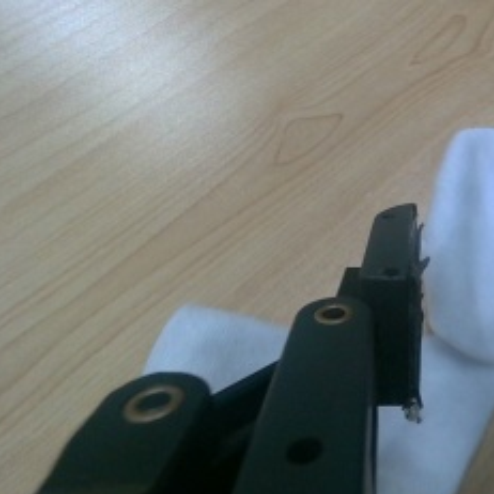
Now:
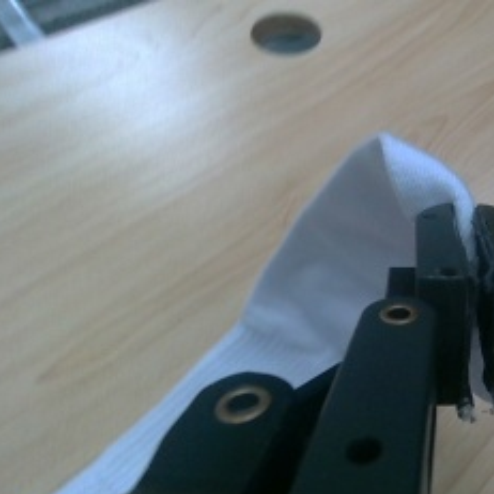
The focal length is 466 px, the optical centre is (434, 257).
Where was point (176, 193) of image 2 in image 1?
[109, 129]
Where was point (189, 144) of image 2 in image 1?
[126, 56]
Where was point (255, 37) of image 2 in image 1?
out of view
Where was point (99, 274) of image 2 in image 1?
out of view
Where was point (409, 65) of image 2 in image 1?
out of view
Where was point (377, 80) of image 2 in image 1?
out of view
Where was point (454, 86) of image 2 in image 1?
out of view
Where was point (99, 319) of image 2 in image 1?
out of view
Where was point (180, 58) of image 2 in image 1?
out of view
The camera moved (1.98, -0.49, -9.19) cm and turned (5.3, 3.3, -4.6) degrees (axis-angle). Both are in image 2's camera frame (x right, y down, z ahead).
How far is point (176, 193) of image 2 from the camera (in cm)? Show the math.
Same point in image 1: (109, 129)
Lens distortion: small
With the camera's turn undone = (109, 129) rotated by (-5.3, -3.3, 4.6) degrees = (86, 143)
Shift in x = 86 − 176 = -90 px
Pixels from centre = 86 − 434 = -348 px
Depth = (focal length × move right − pixels from centre × move ahead) / shift = (466 × 1.98 − (-348) × (-9.19)) / (-90) = (922.68 − 3198.12) / (-90) = -2275.44 / (-90) = 25.3 cm
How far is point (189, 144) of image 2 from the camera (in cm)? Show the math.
Same point in image 1: (126, 56)
Lens distortion: small
With the camera's turn undone = (126, 56) rotated by (-5.3, -3.3, 4.6) degrees = (114, 74)
Shift in x = 114 − 189 = -75 px
Pixels from centre = 114 − 434 = -320 px
Depth = (focal length × move right − pixels from centre × move ahead) / shift = (466 × 1.98 − (-320) × (-9.19)) / (-75) = (922.68 − 2940.8) / (-75) = -2018.12 / (-75) = 26.9 cm
